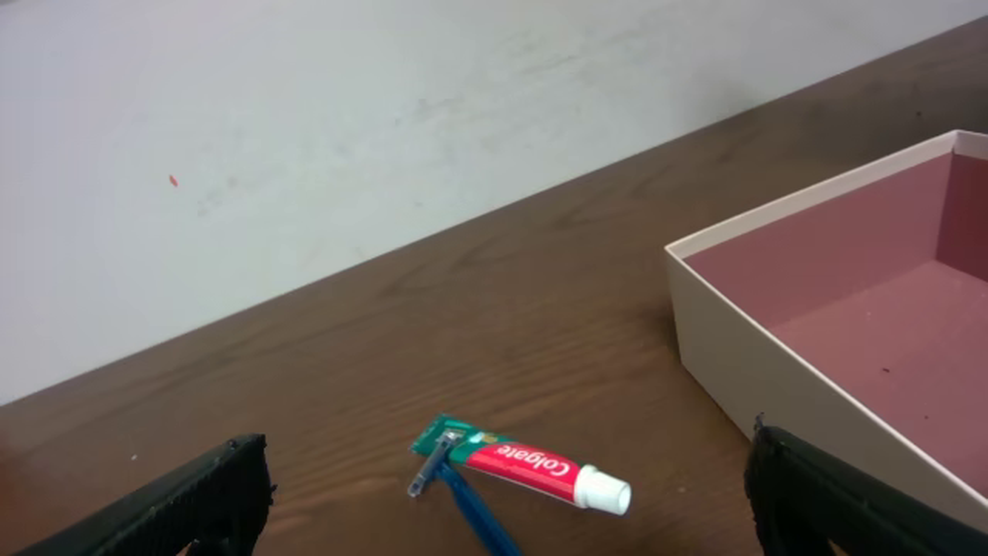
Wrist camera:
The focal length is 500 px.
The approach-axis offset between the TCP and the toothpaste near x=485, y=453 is 14.8 cm.
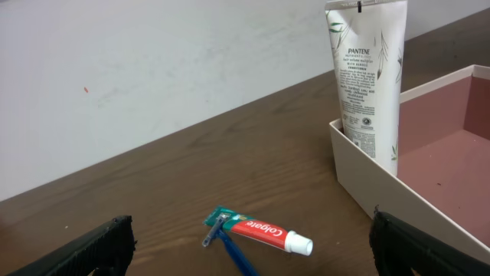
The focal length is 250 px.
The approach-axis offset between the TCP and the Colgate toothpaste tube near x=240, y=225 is 14.8 cm.
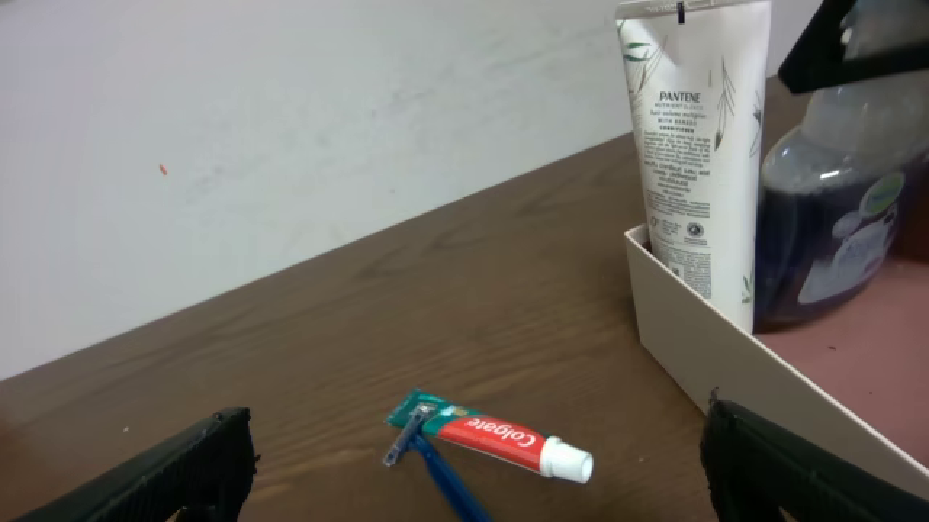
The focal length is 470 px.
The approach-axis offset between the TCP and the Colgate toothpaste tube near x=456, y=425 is 14.8 cm.
